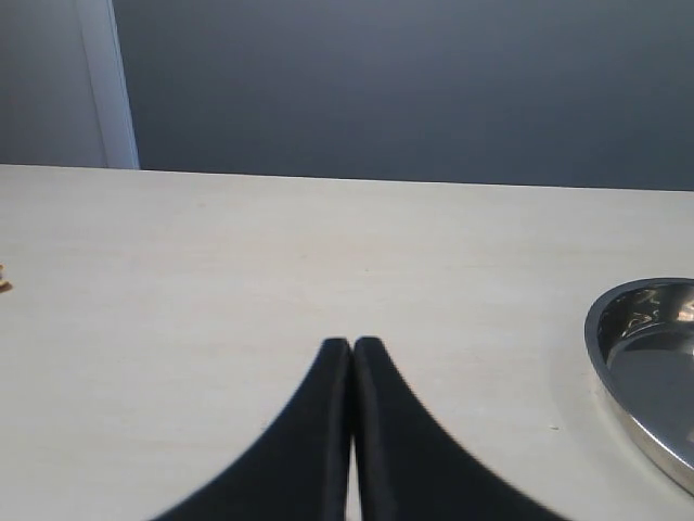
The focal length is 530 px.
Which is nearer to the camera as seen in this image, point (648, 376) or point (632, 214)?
point (648, 376)

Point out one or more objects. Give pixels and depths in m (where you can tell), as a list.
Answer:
- table [54, 299]: 0.456 m
- steel dish [607, 359]

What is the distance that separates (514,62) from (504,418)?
2.380 ft

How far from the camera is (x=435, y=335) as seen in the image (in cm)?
43.3

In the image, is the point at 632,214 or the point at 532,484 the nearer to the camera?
the point at 532,484

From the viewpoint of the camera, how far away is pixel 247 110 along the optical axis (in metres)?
1.025

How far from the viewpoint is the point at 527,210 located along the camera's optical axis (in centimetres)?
65.0

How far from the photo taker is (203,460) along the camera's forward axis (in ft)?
1.060

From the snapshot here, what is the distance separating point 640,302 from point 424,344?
18.0cm

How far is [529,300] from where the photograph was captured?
483mm

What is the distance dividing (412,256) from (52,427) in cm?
33.8

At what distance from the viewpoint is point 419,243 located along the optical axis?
1.849 feet

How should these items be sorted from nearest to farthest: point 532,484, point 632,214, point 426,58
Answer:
1. point 532,484
2. point 632,214
3. point 426,58

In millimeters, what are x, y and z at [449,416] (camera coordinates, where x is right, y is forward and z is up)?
(70, 361, -121)

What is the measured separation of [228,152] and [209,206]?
48.2 cm

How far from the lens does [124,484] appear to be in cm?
30.7

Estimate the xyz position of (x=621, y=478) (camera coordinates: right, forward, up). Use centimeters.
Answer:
(16.6, 32.4, -14.5)

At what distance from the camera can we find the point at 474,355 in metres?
0.414
